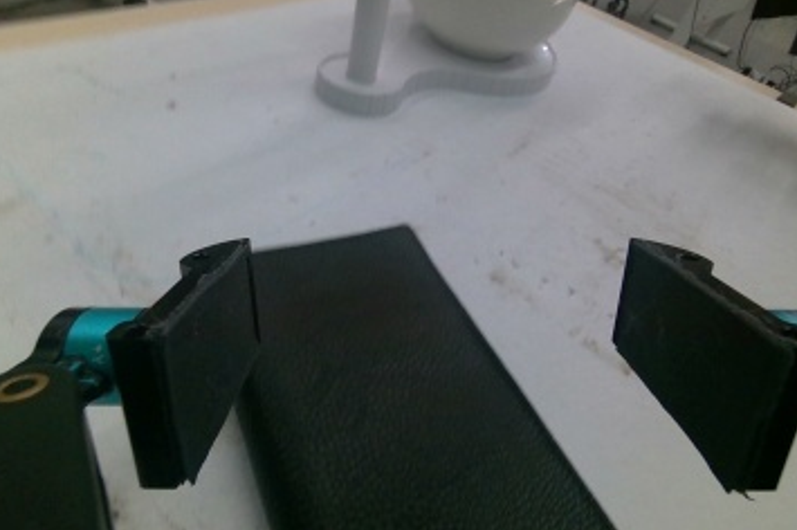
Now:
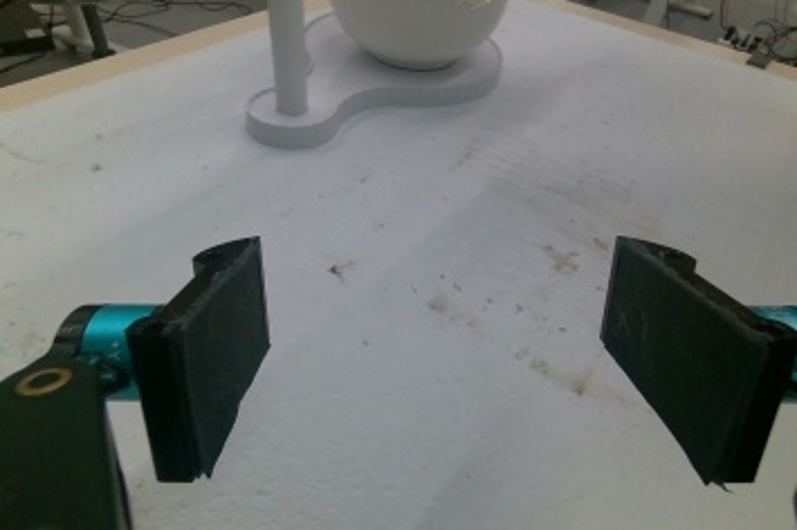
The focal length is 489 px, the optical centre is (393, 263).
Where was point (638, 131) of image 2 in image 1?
[680, 147]
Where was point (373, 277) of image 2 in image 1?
[438, 244]
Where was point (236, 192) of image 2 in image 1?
[307, 147]
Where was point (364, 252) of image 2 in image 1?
[429, 220]
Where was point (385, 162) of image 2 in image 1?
[446, 141]
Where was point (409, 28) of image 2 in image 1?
[482, 15]
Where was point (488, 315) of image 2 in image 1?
[543, 293]
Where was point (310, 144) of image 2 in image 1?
[376, 114]
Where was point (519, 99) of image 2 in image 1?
[570, 101]
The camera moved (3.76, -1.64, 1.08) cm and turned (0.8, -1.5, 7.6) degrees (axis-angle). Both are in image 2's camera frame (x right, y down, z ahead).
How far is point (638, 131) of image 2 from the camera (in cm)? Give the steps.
In image 1: (680, 147)
Lens distortion: small
Corrected for the turn = (680, 147) rotated by (-0.8, 1.5, -7.6) degrees = (679, 114)
Shift in x = 679 - 638 = 41 px
Pixels from centre = 679 - 393 = 286 px
Depth = (focal length · move right - pixels from centre · move ahead) / shift = (489 · 3.76 - 286 · 1.08) / 41 = (1838.64 - 308.88) / 41 = 1529.76 / 41 = 37.3 cm
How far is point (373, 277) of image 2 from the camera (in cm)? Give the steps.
In image 1: (438, 244)
Lens distortion: small
Corrected for the turn = (438, 244) rotated by (-0.8, 1.5, -7.6) degrees = (448, 244)
Shift in x = 448 - 373 = 75 px
Pixels from centre = 448 - 393 = 55 px
Depth = (focal length · move right - pixels from centre · move ahead) / shift = (489 · 3.76 - 55 · 1.08) / 75 = (1838.64 - 59.4) / 75 = 1779.24 / 75 = 23.7 cm
